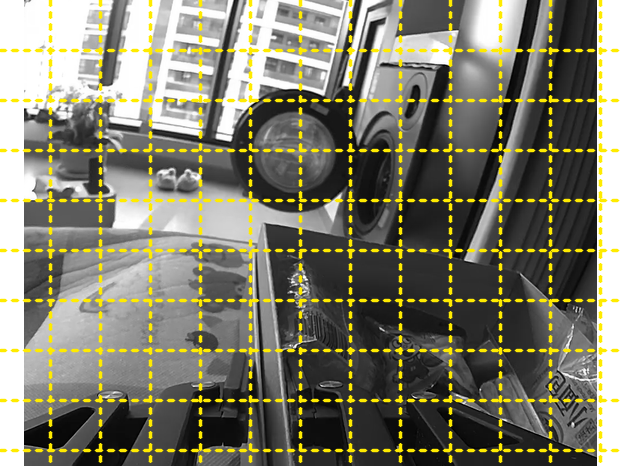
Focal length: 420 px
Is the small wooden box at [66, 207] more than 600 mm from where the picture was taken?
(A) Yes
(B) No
(A) Yes
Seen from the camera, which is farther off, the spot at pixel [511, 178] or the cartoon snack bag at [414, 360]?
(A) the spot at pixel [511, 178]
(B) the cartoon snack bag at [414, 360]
(A) the spot at pixel [511, 178]
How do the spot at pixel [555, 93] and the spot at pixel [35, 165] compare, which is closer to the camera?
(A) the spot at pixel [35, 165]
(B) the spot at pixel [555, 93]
(B) the spot at pixel [555, 93]
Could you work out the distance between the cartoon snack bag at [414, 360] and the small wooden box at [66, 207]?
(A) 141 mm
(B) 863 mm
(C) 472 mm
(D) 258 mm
(B) 863 mm
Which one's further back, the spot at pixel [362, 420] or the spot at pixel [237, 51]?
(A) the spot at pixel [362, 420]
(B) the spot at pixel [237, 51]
(B) the spot at pixel [237, 51]
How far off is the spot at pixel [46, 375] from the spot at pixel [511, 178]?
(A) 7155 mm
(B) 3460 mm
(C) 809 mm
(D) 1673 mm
(C) 809 mm
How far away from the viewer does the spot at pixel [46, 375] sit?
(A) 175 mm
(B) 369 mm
(A) 175 mm
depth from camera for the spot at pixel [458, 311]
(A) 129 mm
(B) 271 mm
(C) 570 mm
(B) 271 mm
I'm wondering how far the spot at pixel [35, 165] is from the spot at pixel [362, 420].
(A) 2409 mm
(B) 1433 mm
(A) 2409 mm
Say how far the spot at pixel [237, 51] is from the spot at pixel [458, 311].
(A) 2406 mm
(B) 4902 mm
(A) 2406 mm
